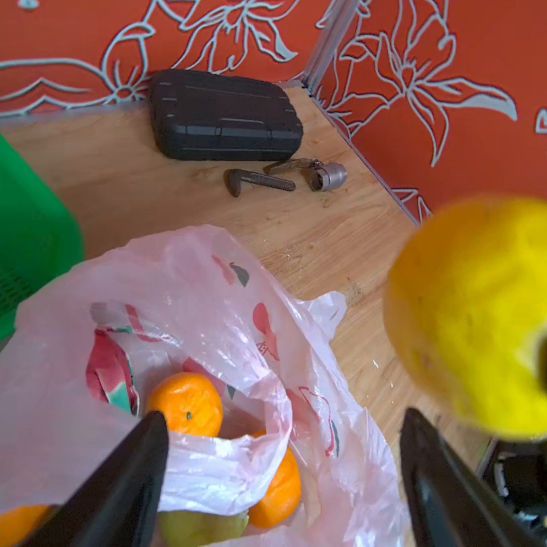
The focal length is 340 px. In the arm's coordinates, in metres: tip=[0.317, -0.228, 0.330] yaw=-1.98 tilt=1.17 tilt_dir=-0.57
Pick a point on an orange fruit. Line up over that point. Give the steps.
Orange fruit: at (185, 397)
Going straight down, the gripper lands at: (211, 468)
Gap right in the image ≈ 0.002 m
Gap up in the image ≈ 0.070 m
Image right, in the arm's axes = (cos(yaw), sin(yaw)) = (cos(-1.98), sin(-1.98)) = (-0.398, -0.917)
Image up, in the arm's axes = (-sin(yaw), cos(yaw)) = (0.917, -0.398)
Move = gap right * image right + gap up * image up = 0.002 * (-0.398, -0.917) + 0.070 * (0.917, -0.398) = (0.063, -0.030) m
Goal = tip + move = (0.317, -0.228) + (0.063, -0.030) = (0.380, -0.258) m
Distance to move = sqrt(0.063^2 + (-0.030)^2) = 0.070 m
Lined up before moving (within 0.02 m)? 0.070 >= 0.02, so no
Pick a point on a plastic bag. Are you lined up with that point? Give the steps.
Plastic bag: at (179, 294)
Going straight down, the gripper lands at: (211, 468)
Gap right in the image ≈ -0.030 m
Gap up in the image ≈ 0.073 m
Image right, in the arm's axes = (cos(yaw), sin(yaw)) = (cos(-1.98), sin(-1.98)) = (-0.398, -0.917)
Image up, in the arm's axes = (-sin(yaw), cos(yaw)) = (0.917, -0.398)
Move = gap right * image right + gap up * image up = -0.030 * (-0.398, -0.917) + 0.073 * (0.917, -0.398) = (0.079, -0.002) m
Goal = tip + move = (0.317, -0.228) + (0.079, -0.002) = (0.396, -0.230) m
Distance to move = sqrt(0.079^2 + (-0.002)^2) = 0.079 m
Lined up (within 0.02 m)? 0.079 >= 0.02, so no
